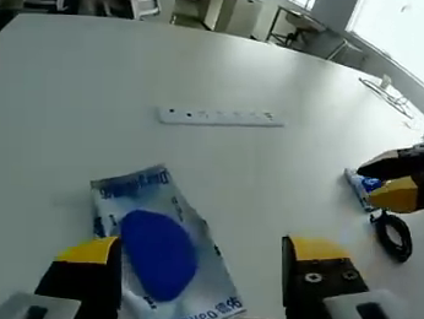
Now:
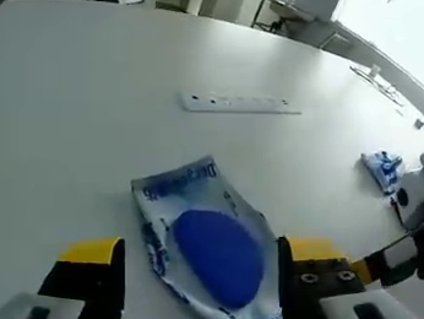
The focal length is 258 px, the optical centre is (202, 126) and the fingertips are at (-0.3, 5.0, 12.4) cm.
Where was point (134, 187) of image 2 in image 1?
[93, 186]
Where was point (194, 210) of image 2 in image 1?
[140, 210]
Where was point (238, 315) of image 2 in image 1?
[159, 307]
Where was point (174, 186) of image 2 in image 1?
[128, 189]
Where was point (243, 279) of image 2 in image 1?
[174, 276]
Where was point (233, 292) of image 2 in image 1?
[161, 287]
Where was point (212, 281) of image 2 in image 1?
[145, 274]
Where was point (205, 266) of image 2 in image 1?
[141, 261]
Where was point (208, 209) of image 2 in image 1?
[154, 211]
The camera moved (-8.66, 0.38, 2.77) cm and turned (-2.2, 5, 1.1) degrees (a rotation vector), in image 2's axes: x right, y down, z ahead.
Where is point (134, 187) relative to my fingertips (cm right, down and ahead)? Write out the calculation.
Same point in image 1: (93, 186)
Lens distortion: too large to triangulate
Estimated depth ≈ 25.2 cm
Right of the camera ≈ -6.9 cm
Down from the camera ≈ 6.2 cm
From the fingertips = (right, down, depth) − fingertips = (-6.9, 6.2, 25.2) − (-0.3, 5.0, 12.4) = (-6.6, 1.2, 12.8) cm
Would the fingertips close on that exact spot? no
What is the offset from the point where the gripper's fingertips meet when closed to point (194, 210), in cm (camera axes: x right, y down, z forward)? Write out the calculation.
Same point in image 1: (140, 210)
Lens distortion: small
Corrected for the turn = (140, 210) rotated by (2.2, -5, -1.1) degrees = (118, 203)
Shift in x = 118 − 194 = -76 px
Pixels from centre = 118 − 202 = -84 px
Depth = (focal length × move right − pixels from centre × move ahead) ÷ shift = (258 × (-8.66) − (-84) × 2.77) ÷ (-76) = (-2234.28 − (-232.68)) ÷ (-76) = -2001.6 ÷ (-76) = 26.3 cm
Right of the camera ≈ -0.8 cm
Down from the camera ≈ 8.9 cm
From the fingertips = (right, down, depth) − fingertips = (-0.8, 8.9, 26.3) − (-0.3, 5.0, 12.4) = (-0.5, 3.9, 13.9) cm
Would the fingertips close on that exact spot? no
